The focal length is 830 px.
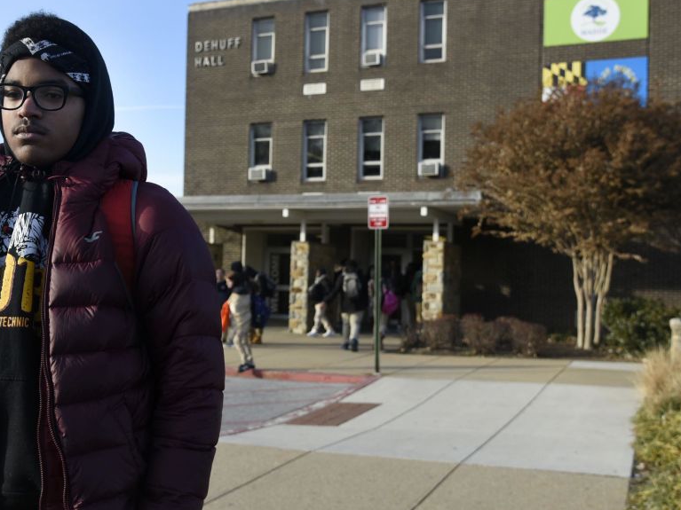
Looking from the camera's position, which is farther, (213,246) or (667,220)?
(213,246)

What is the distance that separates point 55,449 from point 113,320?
0.34m

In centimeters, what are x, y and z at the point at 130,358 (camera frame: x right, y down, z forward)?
(-53, 26, 208)

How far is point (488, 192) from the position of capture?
17820 millimetres

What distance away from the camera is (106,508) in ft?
6.50

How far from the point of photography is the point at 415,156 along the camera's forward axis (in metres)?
22.4

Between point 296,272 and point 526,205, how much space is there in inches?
250

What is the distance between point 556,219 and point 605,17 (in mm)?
7205

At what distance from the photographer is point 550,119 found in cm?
1641

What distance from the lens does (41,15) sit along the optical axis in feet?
7.44

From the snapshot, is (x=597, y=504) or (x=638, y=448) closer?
(x=597, y=504)

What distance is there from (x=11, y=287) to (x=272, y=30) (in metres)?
23.3

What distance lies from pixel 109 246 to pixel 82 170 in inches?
9.3

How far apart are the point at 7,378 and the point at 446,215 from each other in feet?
61.1

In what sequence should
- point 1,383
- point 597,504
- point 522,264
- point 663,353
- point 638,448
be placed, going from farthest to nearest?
point 522,264 → point 663,353 → point 638,448 → point 597,504 → point 1,383

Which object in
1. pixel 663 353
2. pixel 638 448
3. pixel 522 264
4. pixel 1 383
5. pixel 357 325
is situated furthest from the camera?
pixel 522 264

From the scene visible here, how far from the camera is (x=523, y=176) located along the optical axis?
53.6ft

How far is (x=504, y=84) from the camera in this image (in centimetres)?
2146

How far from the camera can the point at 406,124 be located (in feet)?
73.9

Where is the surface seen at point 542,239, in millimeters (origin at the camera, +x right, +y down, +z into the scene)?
(4125, -308, 16934)

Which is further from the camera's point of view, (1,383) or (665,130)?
(665,130)

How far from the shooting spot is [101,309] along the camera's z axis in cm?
204

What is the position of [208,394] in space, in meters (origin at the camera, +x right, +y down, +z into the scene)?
(-0.34, 0.36, 2.11)
